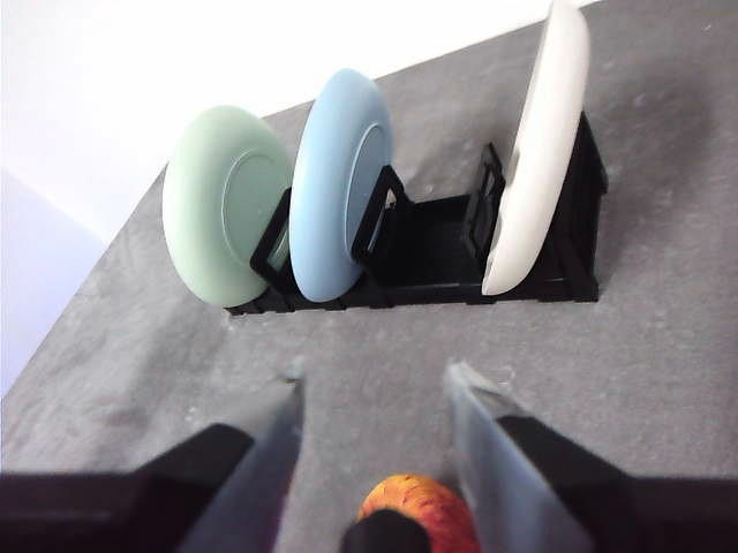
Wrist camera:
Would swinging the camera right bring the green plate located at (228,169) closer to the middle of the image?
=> No
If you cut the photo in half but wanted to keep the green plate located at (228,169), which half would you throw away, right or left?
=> Right
